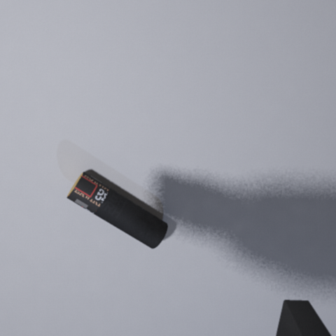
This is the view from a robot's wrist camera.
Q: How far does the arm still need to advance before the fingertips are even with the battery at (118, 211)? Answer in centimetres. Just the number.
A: 12.3
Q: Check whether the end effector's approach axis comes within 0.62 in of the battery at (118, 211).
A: no
